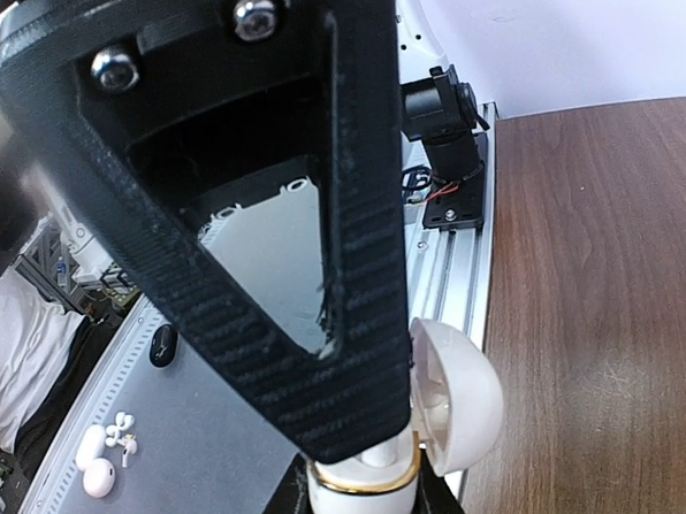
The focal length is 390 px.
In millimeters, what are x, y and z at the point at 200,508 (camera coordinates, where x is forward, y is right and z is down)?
(285, -130, 226)

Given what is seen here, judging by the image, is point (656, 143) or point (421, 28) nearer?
point (421, 28)

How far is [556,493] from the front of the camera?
18.9cm

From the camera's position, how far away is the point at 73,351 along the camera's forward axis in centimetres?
70.8

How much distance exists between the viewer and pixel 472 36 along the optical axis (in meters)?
0.51

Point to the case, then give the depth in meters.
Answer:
[366,505], 0.058 meters

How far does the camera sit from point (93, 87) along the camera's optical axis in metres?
0.04

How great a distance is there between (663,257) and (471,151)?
0.803 ft

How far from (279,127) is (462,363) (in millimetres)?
57

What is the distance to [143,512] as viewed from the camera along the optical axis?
30.1 centimetres

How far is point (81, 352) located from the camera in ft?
2.34

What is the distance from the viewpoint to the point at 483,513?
7.94 inches

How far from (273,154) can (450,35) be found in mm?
592

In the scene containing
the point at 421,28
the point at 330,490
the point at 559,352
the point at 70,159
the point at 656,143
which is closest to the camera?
the point at 70,159

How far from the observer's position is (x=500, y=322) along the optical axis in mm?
304

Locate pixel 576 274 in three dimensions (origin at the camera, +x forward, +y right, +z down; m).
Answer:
(0.299, 0.203, 0.015)

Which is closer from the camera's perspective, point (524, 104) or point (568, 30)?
point (568, 30)

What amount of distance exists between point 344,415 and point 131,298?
0.79 m
